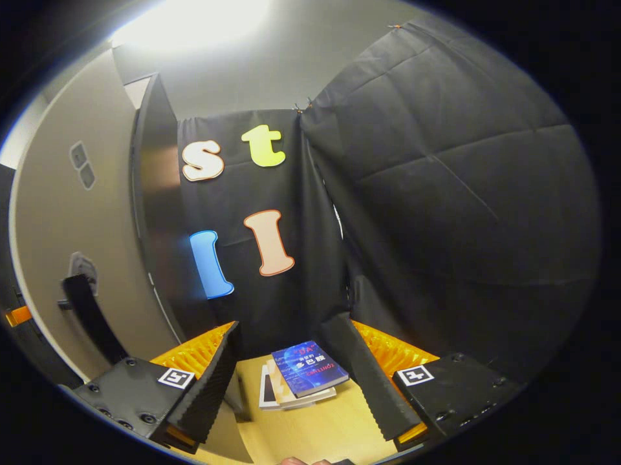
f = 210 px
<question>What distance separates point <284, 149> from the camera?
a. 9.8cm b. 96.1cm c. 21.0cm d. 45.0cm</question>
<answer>b</answer>
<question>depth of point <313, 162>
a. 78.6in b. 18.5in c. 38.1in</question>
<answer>c</answer>
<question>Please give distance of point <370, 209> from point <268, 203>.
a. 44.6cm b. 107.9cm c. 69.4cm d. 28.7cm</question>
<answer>a</answer>
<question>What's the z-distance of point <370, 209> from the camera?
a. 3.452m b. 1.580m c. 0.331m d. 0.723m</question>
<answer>d</answer>
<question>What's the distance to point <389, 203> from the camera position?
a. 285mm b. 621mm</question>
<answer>b</answer>
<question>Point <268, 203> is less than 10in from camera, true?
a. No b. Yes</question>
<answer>a</answer>
